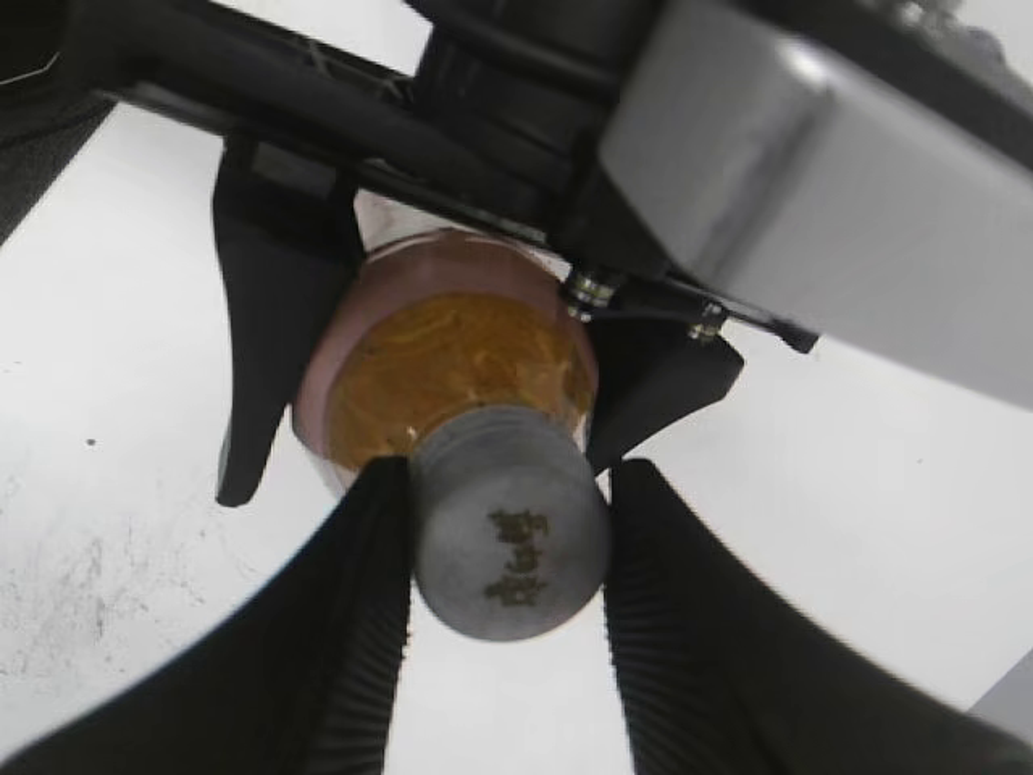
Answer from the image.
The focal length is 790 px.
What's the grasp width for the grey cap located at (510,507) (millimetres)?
26 mm
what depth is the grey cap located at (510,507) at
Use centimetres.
10.3 cm
